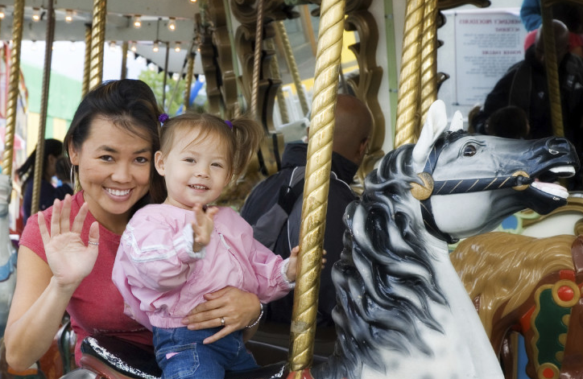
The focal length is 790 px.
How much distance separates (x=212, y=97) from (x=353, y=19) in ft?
6.93

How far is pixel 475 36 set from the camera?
15.4ft

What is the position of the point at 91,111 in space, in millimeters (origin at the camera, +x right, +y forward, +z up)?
(-545, 2163, 213)

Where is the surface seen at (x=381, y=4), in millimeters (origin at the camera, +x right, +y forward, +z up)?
(482, 4272, 995)

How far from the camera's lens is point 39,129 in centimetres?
485

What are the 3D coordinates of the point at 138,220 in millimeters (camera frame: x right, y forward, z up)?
(-344, 1779, -69)

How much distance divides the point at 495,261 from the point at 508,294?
108 millimetres

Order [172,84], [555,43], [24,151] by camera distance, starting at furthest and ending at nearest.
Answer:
[172,84] → [24,151] → [555,43]

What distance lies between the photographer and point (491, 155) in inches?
63.0

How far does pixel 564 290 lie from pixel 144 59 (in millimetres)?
8192

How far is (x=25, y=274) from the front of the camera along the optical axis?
6.39ft

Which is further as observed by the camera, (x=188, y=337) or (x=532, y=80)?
(x=532, y=80)

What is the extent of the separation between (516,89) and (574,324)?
8.50 ft

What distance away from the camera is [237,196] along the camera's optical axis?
528 centimetres

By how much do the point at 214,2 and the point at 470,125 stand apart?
1.96 metres

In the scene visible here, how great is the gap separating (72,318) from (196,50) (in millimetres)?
5579

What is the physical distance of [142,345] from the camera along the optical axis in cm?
214

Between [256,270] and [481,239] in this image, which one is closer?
[256,270]

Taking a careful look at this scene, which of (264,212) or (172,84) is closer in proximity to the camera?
(264,212)

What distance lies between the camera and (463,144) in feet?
5.32

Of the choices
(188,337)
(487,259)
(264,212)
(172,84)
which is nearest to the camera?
(188,337)

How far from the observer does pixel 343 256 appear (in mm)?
1738

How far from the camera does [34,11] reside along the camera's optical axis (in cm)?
720
